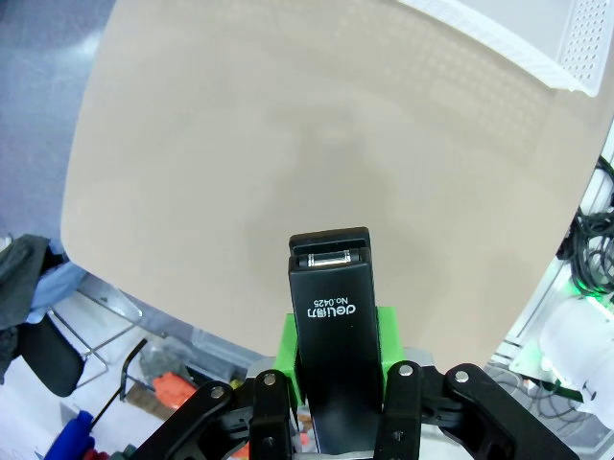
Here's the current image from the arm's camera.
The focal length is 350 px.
- Looking at this photo, what's the depth of the surface at (88, 168)? Measure in inches.
- ~14.4in
- depth of the surface at (275, 237)
Measure in inches.
- ~14.6in
- Estimate the distance from the camera to the surface at (117, 301). Measure in inches.
- ~61.7in
- Please report the distance between the lens and the surface at (169, 283). Measure in inches.
- ~15.8in
- What's the camera depth reading for the surface at (200, 417)? Measure in inches.
- ~3.6in
- Measure the straight-line distance from the surface at (340, 53) to the surface at (88, 168). Measure in inches.
- ~12.7in
- What's the depth of the surface at (340, 53) in this frame? Measure in inches.
- ~12.1in
